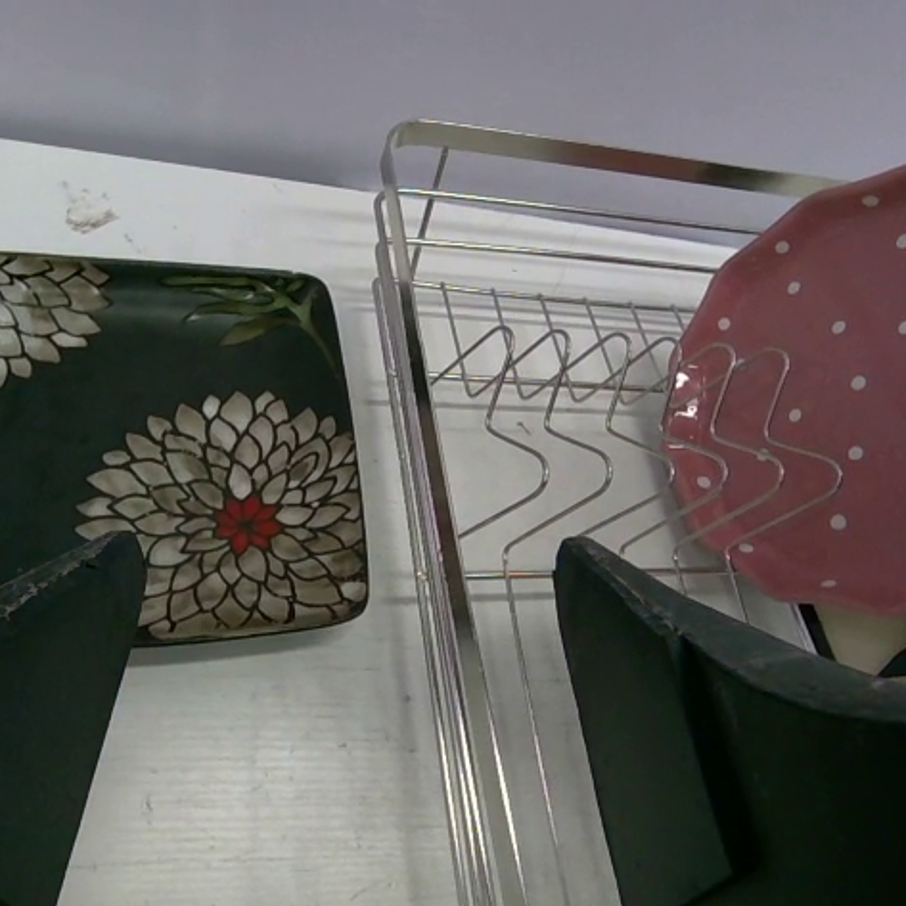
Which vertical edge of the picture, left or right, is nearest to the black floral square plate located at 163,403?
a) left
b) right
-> a
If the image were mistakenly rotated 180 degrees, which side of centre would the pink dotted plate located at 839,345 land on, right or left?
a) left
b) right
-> a
